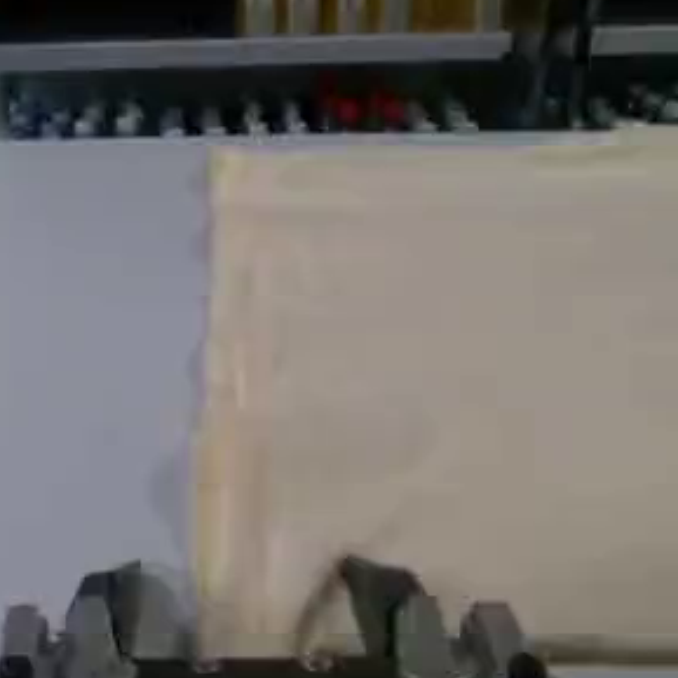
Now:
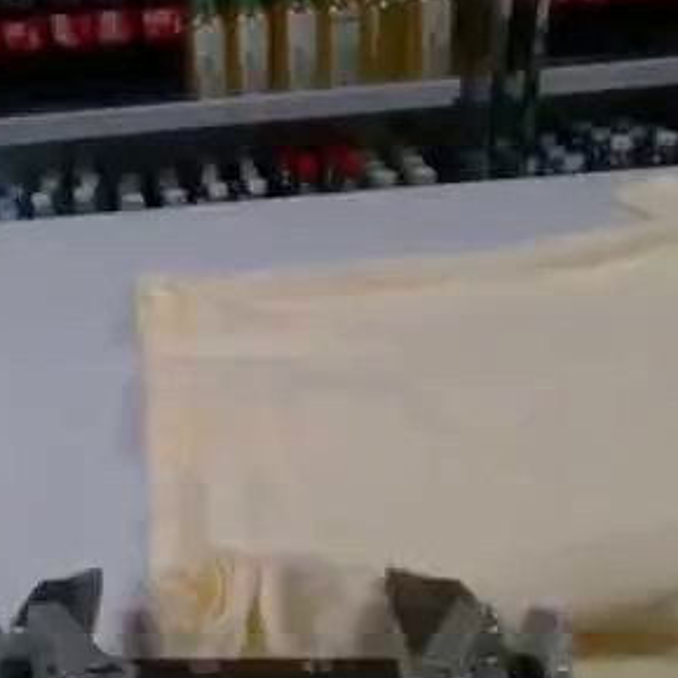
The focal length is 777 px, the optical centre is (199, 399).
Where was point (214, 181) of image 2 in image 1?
[255, 121]
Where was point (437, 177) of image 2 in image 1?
[479, 128]
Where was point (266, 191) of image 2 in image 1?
[307, 132]
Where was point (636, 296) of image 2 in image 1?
[615, 248]
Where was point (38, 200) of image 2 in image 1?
[81, 128]
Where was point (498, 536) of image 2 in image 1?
[429, 434]
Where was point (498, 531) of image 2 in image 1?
[430, 430]
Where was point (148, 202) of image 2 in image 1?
[190, 135]
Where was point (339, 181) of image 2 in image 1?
[379, 128]
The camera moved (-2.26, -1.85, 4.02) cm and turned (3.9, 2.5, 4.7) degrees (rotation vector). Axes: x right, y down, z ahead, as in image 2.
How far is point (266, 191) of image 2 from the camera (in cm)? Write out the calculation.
In image 1: (307, 132)
Lens distortion: small
Without the rotation = (307, 132) rotated by (-3.9, -2.5, -4.7) degrees = (251, 185)
Parallax in x = 251 − 266 = -15 px
Pixels from centre = 251 − 199 = 52 px
Depth = (focal length × move right − pixels from centre × move ahead) ÷ parallax = (777 × (-2.26) − 52 × 4.02) ÷ (-15) = (-1756.02 − 209.04) ÷ (-15) = -1965.06 ÷ (-15) = 131.0 cm
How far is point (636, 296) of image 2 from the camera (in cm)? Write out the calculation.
In image 1: (615, 248)
Lens distortion: small
Without the rotation = (615, 248) rotated by (-3.9, -2.5, -4.7) degrees = (557, 274)
Parallax in x = 557 − 636 = -79 px
Pixels from centre = 557 − 199 = 358 px
Depth = (focal length × move right − pixels from centre × move ahead) ÷ parallax = (777 × (-2.26) − 358 × 4.02) ÷ (-79) = (-1756.02 − 1439.16) ÷ (-79) = -3195.18 ÷ (-79) = 40.4 cm
